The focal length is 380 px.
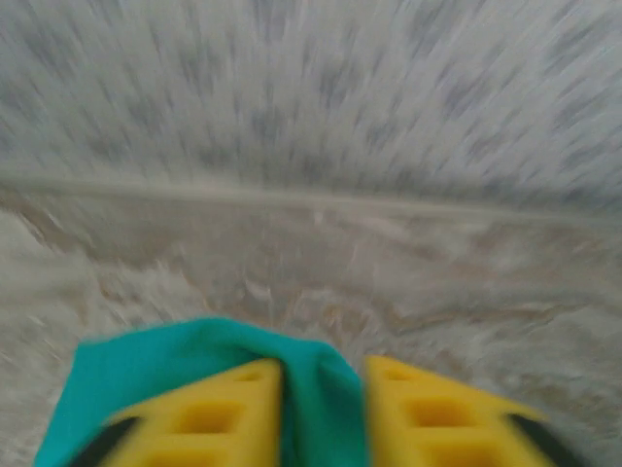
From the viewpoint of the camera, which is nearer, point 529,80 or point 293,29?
point 293,29

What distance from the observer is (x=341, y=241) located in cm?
44.8

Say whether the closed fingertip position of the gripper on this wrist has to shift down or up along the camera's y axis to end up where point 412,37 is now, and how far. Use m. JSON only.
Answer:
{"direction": "up", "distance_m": 0.184}

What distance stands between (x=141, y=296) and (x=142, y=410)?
36.0 centimetres

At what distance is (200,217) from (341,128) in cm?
18.7

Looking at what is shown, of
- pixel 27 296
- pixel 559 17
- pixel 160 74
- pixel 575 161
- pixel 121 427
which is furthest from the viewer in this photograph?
pixel 575 161

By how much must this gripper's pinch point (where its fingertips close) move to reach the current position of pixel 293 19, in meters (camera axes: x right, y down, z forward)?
(-0.018, -0.190, 0.181)

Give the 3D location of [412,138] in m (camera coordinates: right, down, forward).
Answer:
(0.101, -0.099, 0.395)

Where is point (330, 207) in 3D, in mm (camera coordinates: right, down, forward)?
(18, -32, 465)

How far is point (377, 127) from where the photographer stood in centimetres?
38.0

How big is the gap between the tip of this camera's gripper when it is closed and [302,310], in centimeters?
31.9

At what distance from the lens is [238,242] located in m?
0.43

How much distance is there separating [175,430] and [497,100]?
0.37 meters

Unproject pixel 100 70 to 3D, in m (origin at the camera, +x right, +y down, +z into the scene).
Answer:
(-0.182, -0.138, 0.318)

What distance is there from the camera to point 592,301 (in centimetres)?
46.1

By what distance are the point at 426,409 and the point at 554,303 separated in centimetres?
46.9

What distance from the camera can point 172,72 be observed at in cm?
31.9

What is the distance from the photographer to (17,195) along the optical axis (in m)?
0.42

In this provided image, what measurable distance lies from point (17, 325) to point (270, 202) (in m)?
0.28

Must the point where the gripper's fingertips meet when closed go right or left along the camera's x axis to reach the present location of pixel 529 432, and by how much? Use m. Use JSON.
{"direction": "right", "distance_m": 0.031}

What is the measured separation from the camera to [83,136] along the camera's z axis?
396mm

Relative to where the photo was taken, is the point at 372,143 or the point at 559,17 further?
the point at 372,143

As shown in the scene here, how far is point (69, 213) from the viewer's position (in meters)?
0.42

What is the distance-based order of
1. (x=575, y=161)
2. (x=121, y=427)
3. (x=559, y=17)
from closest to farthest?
(x=121, y=427) < (x=559, y=17) < (x=575, y=161)

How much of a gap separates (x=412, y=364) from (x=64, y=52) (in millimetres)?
426

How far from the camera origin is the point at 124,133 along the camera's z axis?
39.2cm

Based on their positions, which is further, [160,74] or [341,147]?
[341,147]
